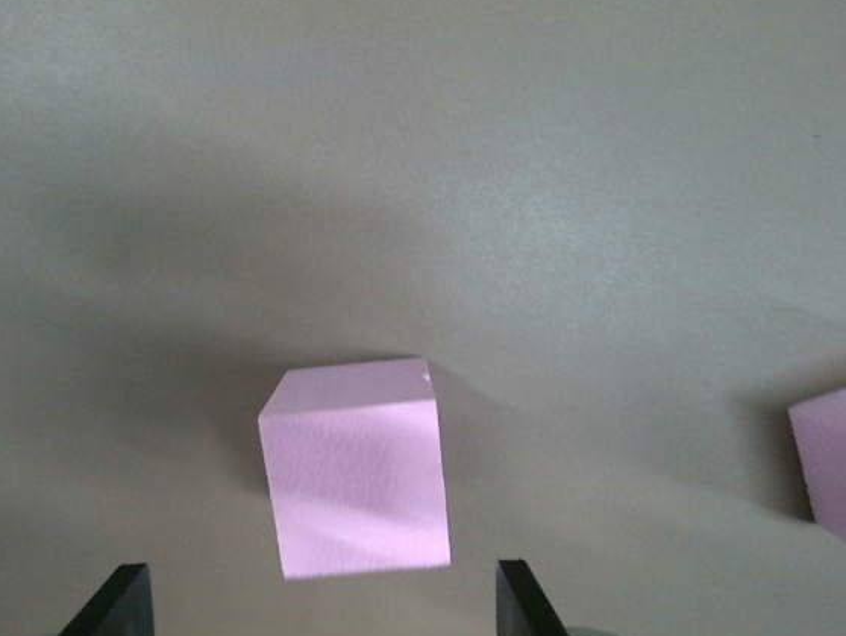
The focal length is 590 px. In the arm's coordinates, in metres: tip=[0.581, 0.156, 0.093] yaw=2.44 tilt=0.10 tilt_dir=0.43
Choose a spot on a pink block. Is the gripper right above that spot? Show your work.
Pink block: at (352, 466)
Going straight down, the gripper lands at: (334, 519)
Offset right in the image ≈ 0.007 m
Offset up in the image ≈ 0.019 m
Image right, in the arm's axes = (cos(yaw), sin(yaw)) = (cos(2.44), sin(2.44)) = (-0.764, 0.645)
Image up, in the arm's axes = (-sin(yaw), cos(yaw)) = (-0.645, -0.764)
Move = offset right × image right + offset up × image up = 0.007 × (-0.764, 0.645) + 0.019 × (-0.645, -0.764) = (-0.018, -0.010) m
Target = tip + move = (0.581, 0.156) + (-0.018, -0.010) = (0.563, 0.146) m
Distance to move = √((-0.018)² + (-0.010)²) = 0.021 m
Lined up (within 0.02 m)? 0.021 ≥ 0.02, so no
